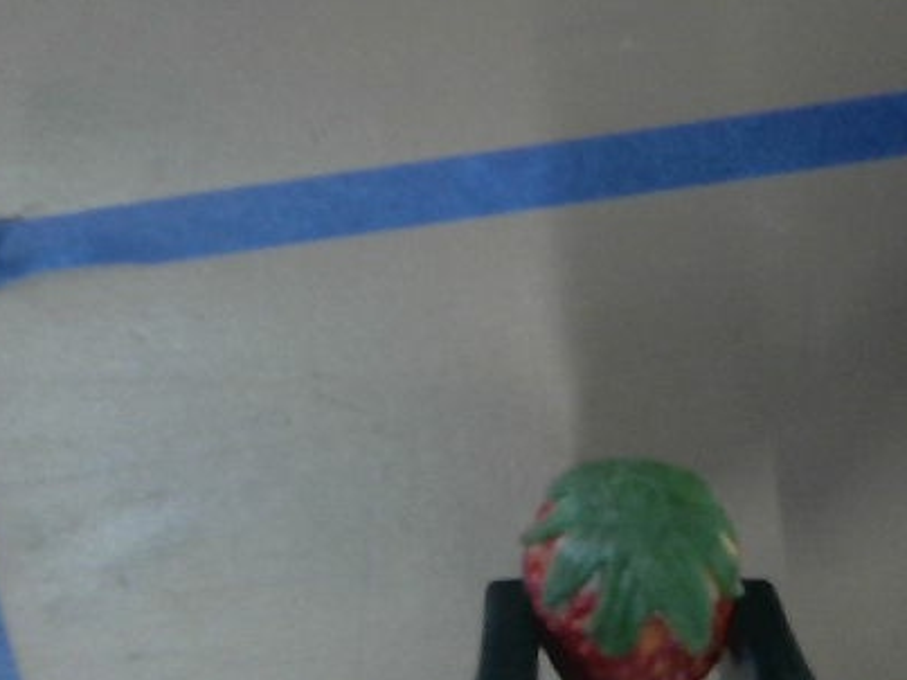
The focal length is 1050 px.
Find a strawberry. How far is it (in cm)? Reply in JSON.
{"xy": [629, 559], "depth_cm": 13.0}
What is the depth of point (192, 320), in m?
0.17
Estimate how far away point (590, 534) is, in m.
0.13
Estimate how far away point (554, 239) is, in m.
0.17
